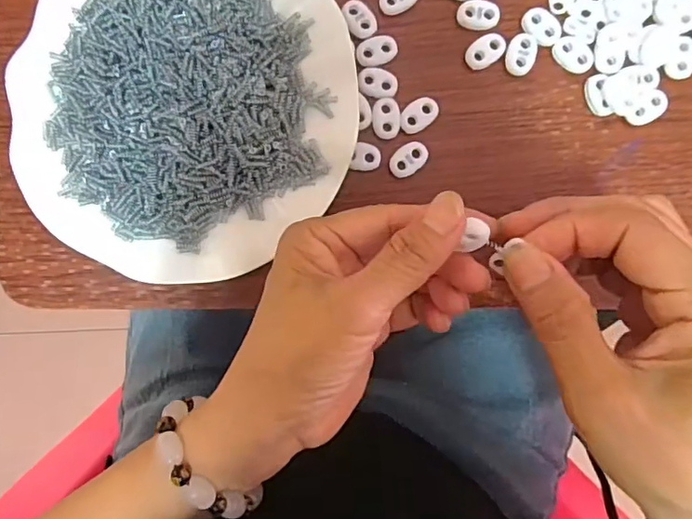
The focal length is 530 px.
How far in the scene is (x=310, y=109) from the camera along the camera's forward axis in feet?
0.925

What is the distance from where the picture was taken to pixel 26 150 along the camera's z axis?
0.870 ft

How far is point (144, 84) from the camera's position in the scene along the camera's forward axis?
0.901ft

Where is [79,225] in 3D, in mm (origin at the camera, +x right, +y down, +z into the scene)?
(-146, -18, 272)

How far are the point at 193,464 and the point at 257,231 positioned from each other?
0.402 ft

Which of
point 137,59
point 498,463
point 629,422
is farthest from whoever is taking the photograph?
point 498,463

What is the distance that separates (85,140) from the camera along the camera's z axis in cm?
27.2

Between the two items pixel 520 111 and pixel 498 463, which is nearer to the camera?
pixel 520 111

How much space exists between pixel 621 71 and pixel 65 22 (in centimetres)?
30.5

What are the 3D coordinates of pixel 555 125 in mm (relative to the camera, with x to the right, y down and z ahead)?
(116, -76, 308)

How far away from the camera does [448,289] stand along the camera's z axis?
0.754 feet

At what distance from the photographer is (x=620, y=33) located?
29.7cm

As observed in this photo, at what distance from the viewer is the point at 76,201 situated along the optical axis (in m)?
0.275

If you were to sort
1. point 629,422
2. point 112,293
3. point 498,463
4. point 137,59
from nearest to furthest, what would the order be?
point 629,422, point 137,59, point 112,293, point 498,463

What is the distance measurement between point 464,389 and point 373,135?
0.230 m

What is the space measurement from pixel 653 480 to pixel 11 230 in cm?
32.9

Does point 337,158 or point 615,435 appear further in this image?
point 337,158

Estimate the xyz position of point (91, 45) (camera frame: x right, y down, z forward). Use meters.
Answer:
(-0.138, -0.117, 0.266)

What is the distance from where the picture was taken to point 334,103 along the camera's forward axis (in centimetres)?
28.0

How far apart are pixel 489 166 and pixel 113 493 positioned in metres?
0.250

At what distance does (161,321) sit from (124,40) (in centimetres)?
21.5

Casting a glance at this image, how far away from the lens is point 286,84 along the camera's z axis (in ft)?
0.912

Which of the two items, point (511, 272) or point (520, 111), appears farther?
point (520, 111)
